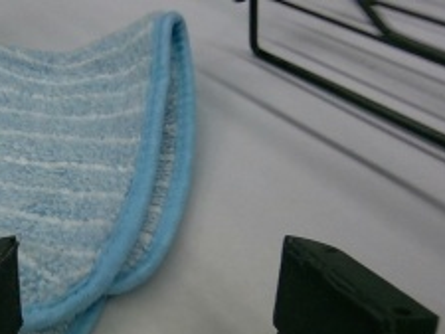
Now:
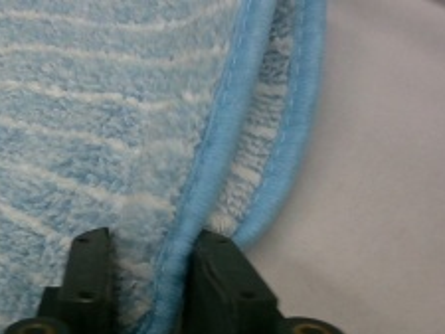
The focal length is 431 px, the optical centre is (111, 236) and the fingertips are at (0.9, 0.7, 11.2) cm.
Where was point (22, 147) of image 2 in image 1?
[0, 197]
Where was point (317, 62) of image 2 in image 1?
[191, 140]
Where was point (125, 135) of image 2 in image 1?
[70, 185]
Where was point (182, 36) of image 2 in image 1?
[110, 125]
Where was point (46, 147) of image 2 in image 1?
[18, 197]
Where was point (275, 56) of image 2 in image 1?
[166, 136]
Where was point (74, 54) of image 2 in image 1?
[35, 136]
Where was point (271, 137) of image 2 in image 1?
[166, 186]
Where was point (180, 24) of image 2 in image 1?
[107, 117]
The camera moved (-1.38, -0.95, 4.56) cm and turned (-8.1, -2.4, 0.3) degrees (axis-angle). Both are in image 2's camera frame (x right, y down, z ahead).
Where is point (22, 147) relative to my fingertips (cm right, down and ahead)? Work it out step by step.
Match in image 1: (0, 197)
Lens distortion: too large to triangulate
Depth by eye ≈ 13.1 cm
Right of the camera = (x − centre x) × depth / focal length = (22 − 111) × 13.1 / 431 = -2.7 cm
Down from the camera = (y − centre y) × depth / focal length = (147 − 236) × 13.1 / 431 = -2.7 cm
From the fingertips = (right, down, depth) − fingertips = (-2.7, -2.7, 13.1) − (0.9, 0.7, 11.2) = (-3.6, -3.4, 1.9) cm
Would closing now pinch that exact spot? no
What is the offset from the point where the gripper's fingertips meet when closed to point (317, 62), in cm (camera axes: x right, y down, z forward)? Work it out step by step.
Match in image 1: (191, 140)
Lens distortion: small
Corrected for the turn = (191, 140) rotated by (8.1, 2.4, -0.3) degrees = (213, 72)
Parallax in x = 213 − 317 = -104 px
Pixels from centre = 213 − 111 = 102 px
Depth = (focal length × move right − pixels from centre × move ahead) / parallax = (431 × (-1.38) − 102 × 4.56) / (-104) = (-594.78 − 465.12) / (-104) = -1059.9 / (-104) = 10.2 cm
Right of the camera = (x − centre x) × depth / focal length = (317 − 111) × 10.2 / 431 = 4.9 cm
Down from the camera = (y − centre y) × depth / focal length = (62 − 236) × 10.2 / 431 = -4.1 cm
From the fingertips = (right, down, depth) − fingertips = (4.9, -4.1, 10.2) − (0.9, 0.7, 11.2) = (4.0, -4.8, -1.0) cm
Would closing now pinch that exact spot? no
